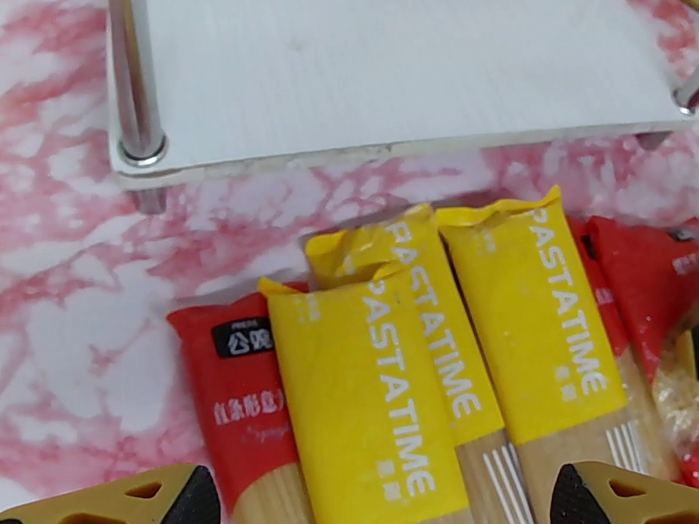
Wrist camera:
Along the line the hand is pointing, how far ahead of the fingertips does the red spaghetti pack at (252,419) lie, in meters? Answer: around 0.148m
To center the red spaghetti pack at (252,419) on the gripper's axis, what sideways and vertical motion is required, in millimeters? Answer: left 57mm and down 148mm
